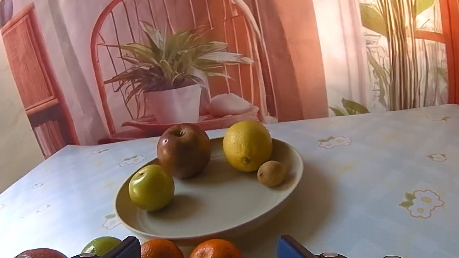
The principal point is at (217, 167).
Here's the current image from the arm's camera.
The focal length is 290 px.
**Question:** I need the 3D location of the lemon in the camera's coordinate frame (x right, y down, z forward). What is it in cm?
**Answer:** (3.9, -2.8, 29.3)

